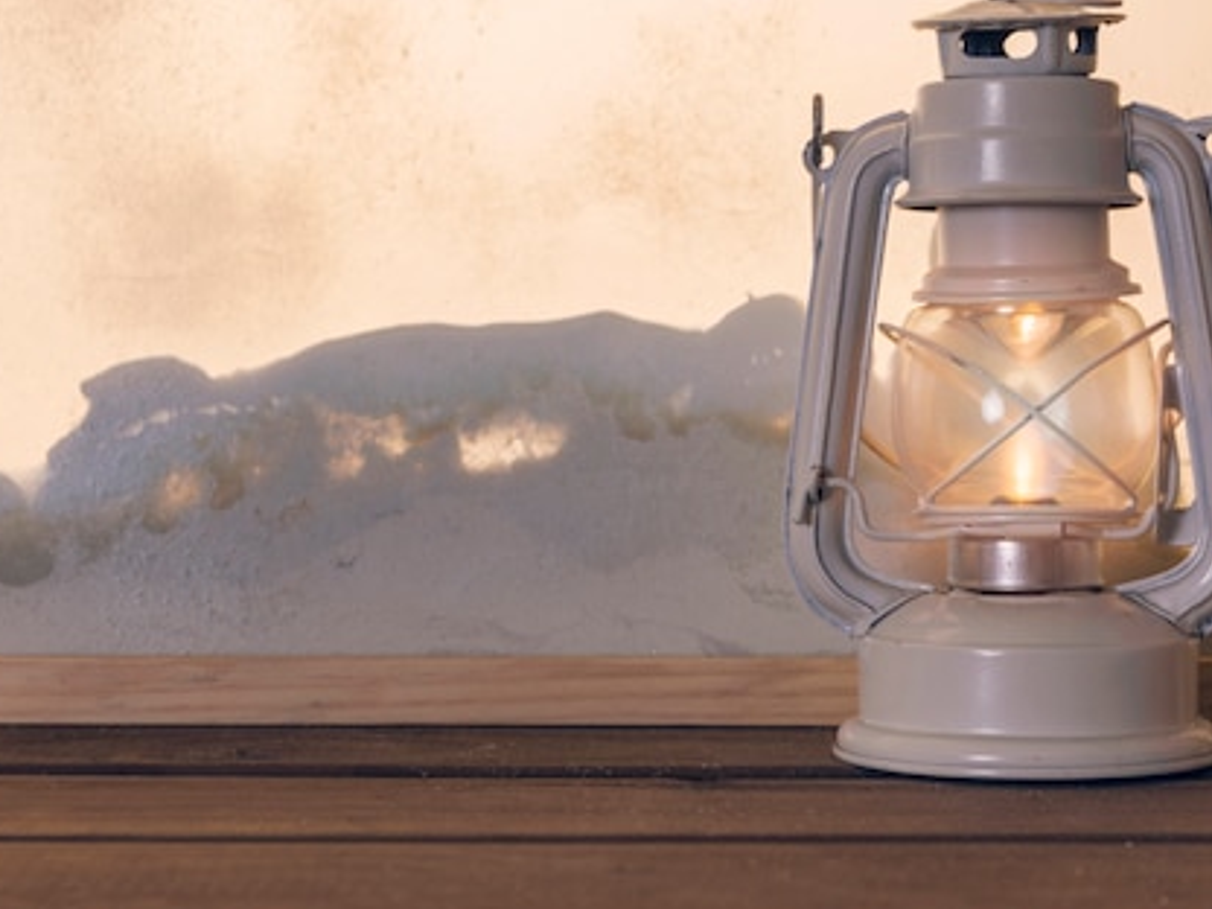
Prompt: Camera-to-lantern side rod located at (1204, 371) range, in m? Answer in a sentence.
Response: Relative to the camera, the lantern side rod located at (1204, 371) sits at a depth of 1.31 meters.

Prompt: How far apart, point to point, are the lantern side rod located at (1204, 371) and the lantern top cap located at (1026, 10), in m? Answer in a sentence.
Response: The distance of the lantern side rod located at (1204, 371) from the lantern top cap located at (1026, 10) is about 0.12 meters.

